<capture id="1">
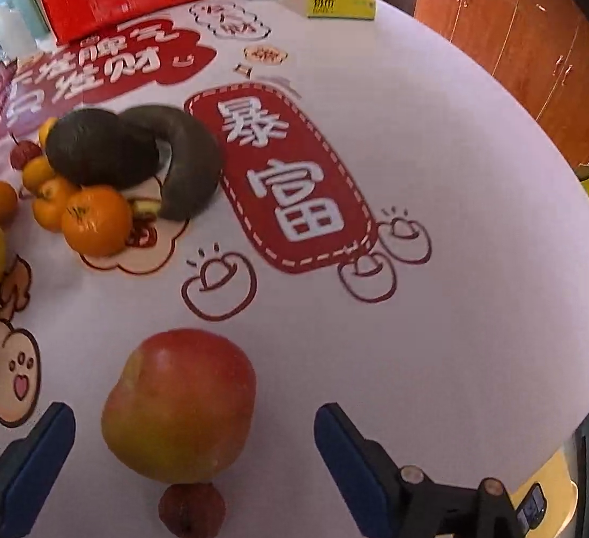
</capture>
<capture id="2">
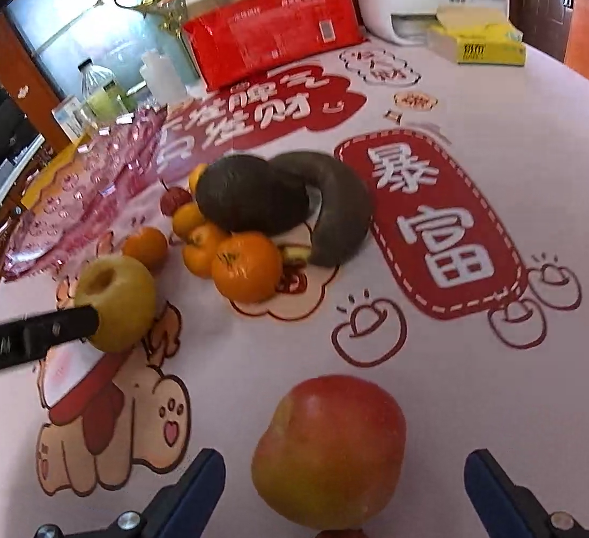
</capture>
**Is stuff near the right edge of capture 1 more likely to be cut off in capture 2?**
Yes

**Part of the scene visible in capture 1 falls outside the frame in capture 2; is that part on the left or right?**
Right

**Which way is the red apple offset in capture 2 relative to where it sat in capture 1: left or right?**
Right

